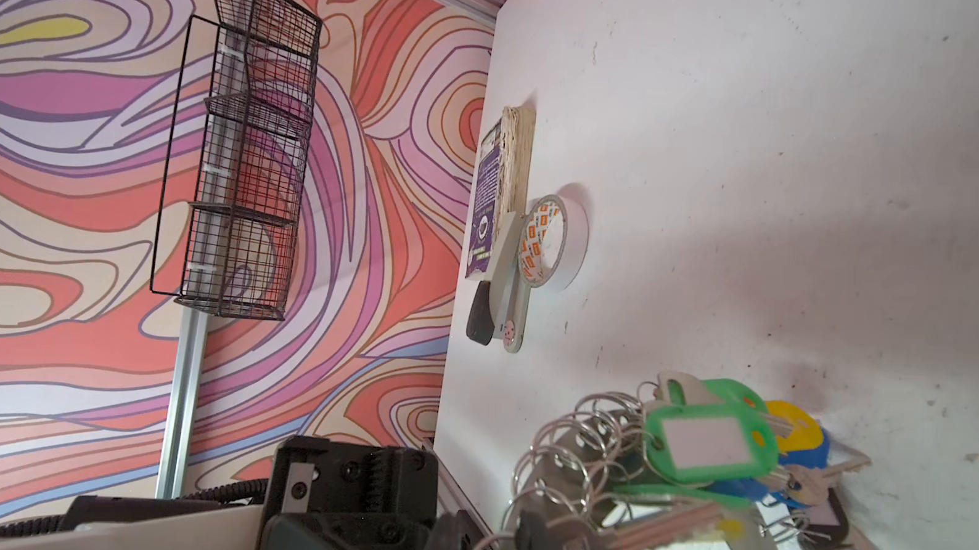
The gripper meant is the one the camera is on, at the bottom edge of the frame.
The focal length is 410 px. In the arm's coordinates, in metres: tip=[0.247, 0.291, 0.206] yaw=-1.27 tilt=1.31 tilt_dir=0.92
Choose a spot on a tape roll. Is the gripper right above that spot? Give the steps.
Tape roll: pixel (552, 247)
Going straight down, the gripper lands at: (909, 518)
Error right in the picture: about -0.199 m
Error up in the picture: about 0.226 m
Picture right, in the arm's axes = (cos(yaw), sin(yaw)) = (cos(-1.27), sin(-1.27)) = (0.296, -0.955)
Picture up, in the arm's axes = (-sin(yaw), cos(yaw)) = (0.955, 0.296)
Move = error right * picture right + error up * picture up = -0.199 * (0.296, -0.955) + 0.226 * (0.955, 0.296) = (0.157, 0.257) m
Target = tip + move = (0.247, 0.291) + (0.157, 0.257) = (0.404, 0.548) m
Distance to move = sqrt(0.157^2 + 0.257^2) = 0.301 m
Lined up (within 0.02 m)? 0.301 >= 0.02, so no
